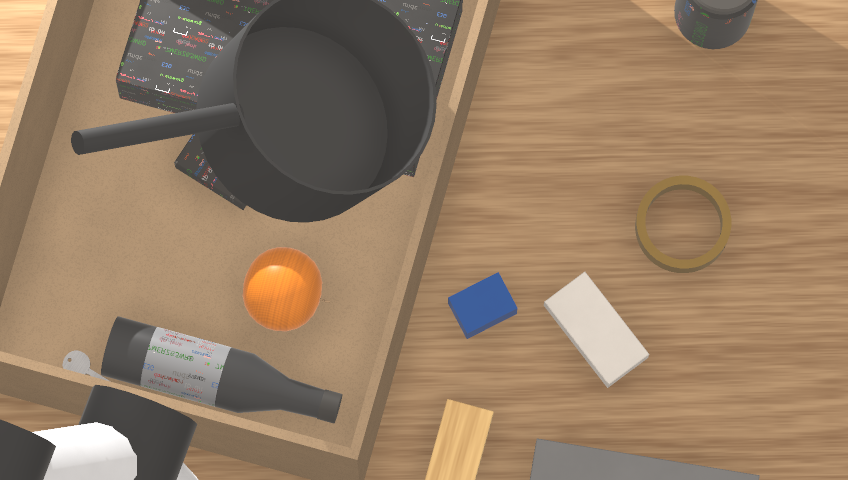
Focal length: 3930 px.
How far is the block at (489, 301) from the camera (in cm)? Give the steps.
Actual span ≈ 5.8 cm
Edges: (456, 318), (508, 292)
Span in pixels = √((508 - 456)² + (318 - 292)²) = 58 px
Distance from the camera = focal length · actual span / span in pixels = 3930 · 5.8 / 58 = 393.0 cm
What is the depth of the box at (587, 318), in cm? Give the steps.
Actual span ≈ 10.4 cm
Edges: (563, 287), (628, 371)
Span in pixels = √((628 - 563)² + (371 - 287)²) = 106 px
Distance from the camera = focal length · actual span / span in pixels = 3930 · 10.4 / 106 = 385.6 cm
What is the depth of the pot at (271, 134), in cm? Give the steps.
Actual span ≈ 18.5 cm
Edges: (219, 54), (327, 218)
Span in pixels = √((327 - 219)² + (218 - 54)²) = 196 px
Distance from the camera = focal length · actual span / span in pixels = 3930 · 18.5 / 196 = 370.9 cm
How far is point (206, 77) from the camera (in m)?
3.679
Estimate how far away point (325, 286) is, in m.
3.870
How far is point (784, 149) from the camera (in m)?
3.903
